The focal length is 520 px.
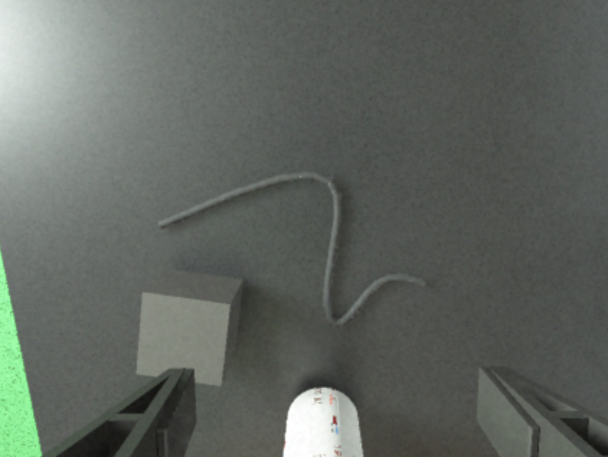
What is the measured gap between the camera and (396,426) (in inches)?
15.76

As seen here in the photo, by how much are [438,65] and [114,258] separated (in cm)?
26.7

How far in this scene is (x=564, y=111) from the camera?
0.354 meters

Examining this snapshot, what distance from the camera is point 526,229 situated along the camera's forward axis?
36.9 cm

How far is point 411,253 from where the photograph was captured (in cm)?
37.5

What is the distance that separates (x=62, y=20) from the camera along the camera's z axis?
13.89 inches

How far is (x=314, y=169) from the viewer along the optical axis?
36.6cm

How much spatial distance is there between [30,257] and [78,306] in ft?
0.165

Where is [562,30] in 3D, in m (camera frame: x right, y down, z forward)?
(0.169, -0.129, 0.344)

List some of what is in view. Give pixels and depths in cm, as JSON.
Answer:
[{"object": "can", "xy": [323, 453], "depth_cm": 31.1}, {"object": "cube", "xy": [189, 325], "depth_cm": 33.1}]

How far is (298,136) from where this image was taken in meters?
0.362

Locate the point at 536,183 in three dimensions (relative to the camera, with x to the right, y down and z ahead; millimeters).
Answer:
(161, -31, 363)

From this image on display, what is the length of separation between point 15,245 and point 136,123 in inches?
5.18

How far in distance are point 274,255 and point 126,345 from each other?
135 millimetres

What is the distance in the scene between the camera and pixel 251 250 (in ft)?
1.241
